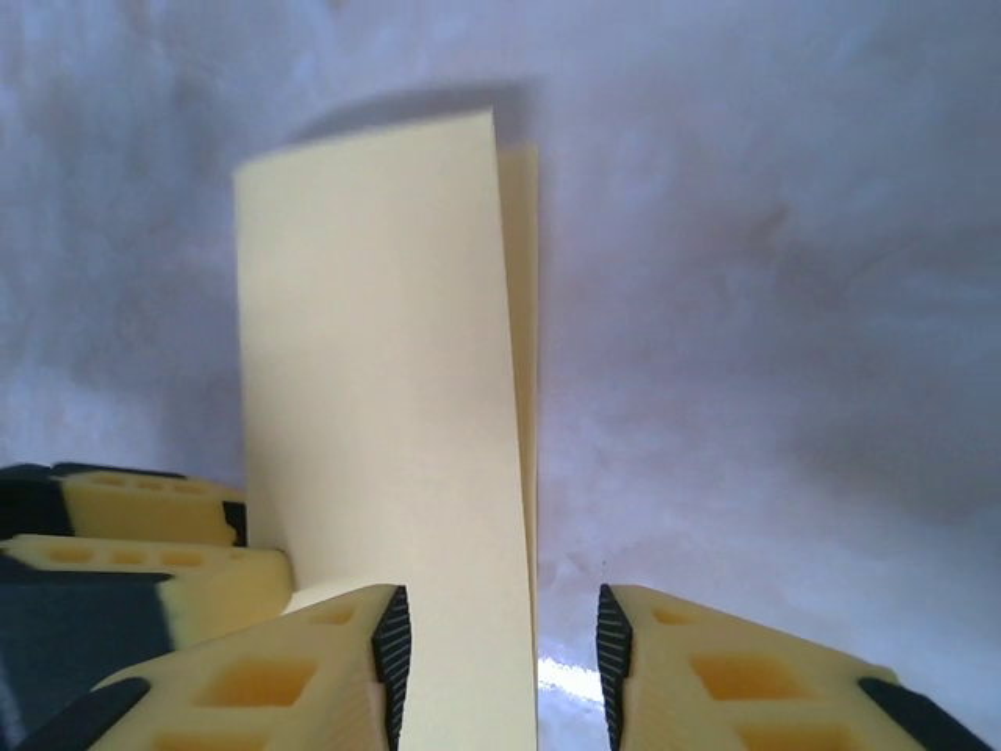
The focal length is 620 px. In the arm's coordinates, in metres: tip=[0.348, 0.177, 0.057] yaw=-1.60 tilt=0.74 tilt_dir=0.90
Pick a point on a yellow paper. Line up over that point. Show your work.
Yellow paper: at (380, 415)
Spot straight below the gripper: (641, 536)
Gap right in the picture ~ -0.066 m
Gap up in the picture ~ 0.024 m
Picture right, in the arm's axes = (cos(yaw), sin(yaw)) = (cos(-1.60), sin(-1.60)) = (-0.029, -1.000)
Picture up, in the arm's axes = (-sin(yaw), cos(yaw)) = (1.000, -0.029)
Move = gap right * picture right + gap up * picture up = -0.066 * (-0.029, -1.000) + 0.024 * (1.000, -0.029) = (0.026, 0.065) m
New position = tip + move = (0.348, 0.177) + (0.026, 0.065) = (0.374, 0.242) m
Length of the move = sqrt(0.026**2 + 0.065**2) = 0.070 m
Lined up to begin with (within 0.02 m)? 0.070 >= 0.02, so no
